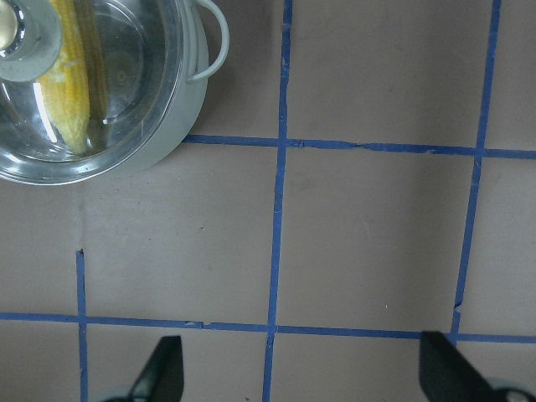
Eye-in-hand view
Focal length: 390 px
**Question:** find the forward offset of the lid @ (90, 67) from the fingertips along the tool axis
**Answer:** 262 mm

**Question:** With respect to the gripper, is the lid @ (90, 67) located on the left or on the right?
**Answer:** left

